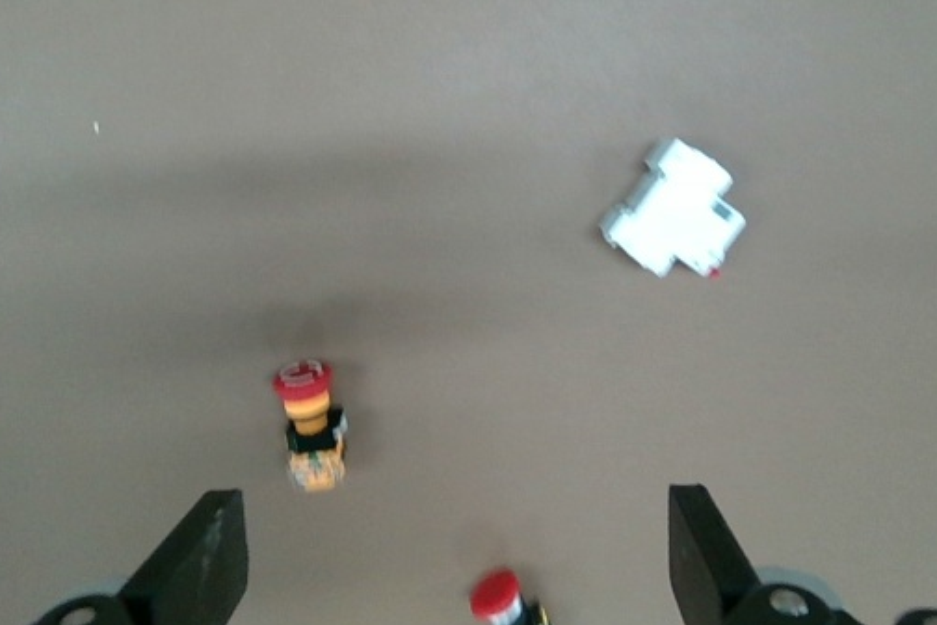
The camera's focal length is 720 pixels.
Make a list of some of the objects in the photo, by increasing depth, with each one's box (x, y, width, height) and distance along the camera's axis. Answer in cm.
1. white plastic circuit breaker: [600, 140, 146, 137], 44.7 cm
2. toy figure with red cap: [273, 361, 75, 130], 46.7 cm

